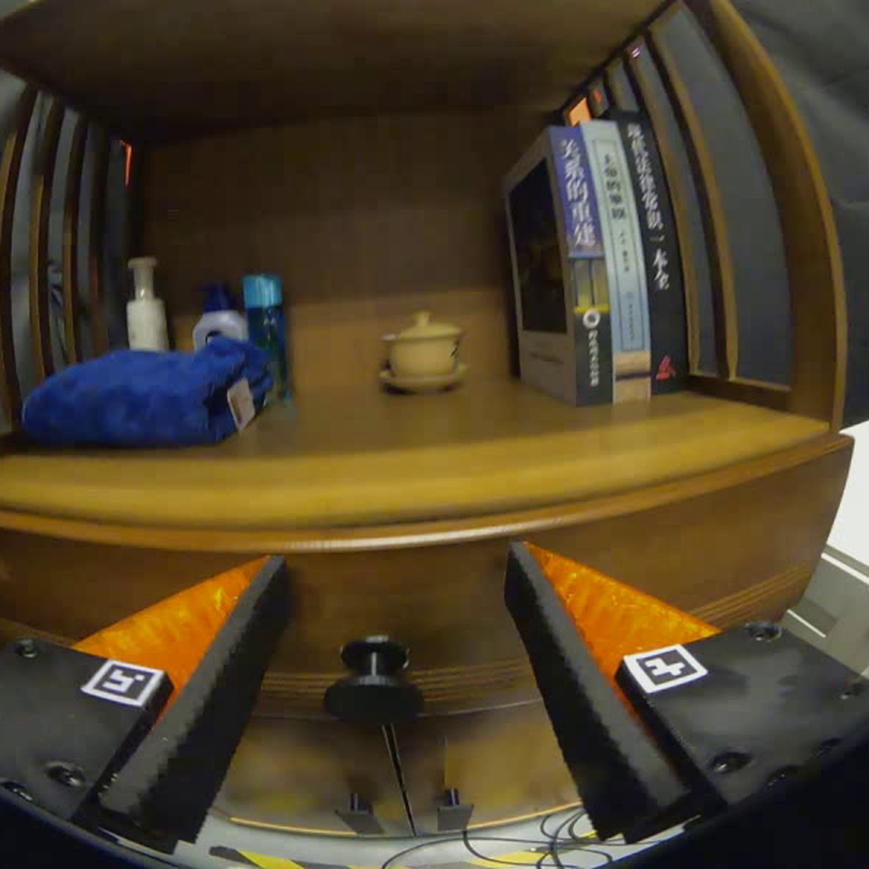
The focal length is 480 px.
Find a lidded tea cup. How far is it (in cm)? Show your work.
Position in the image: (422, 350)
Edges: (385, 355), (459, 349)
Size in pixels = √((459 − 385)² + (355 − 349)²) = 74 px
Physical size ≈ 7.1 cm
Distance = focal length × physical size / size in pixels = 480 × 7.1 / 74 = 46.1 cm
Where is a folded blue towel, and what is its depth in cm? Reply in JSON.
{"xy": [145, 395], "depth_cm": 28.9}
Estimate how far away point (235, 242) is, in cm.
52.7
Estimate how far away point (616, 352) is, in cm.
32.8
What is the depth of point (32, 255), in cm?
31.0
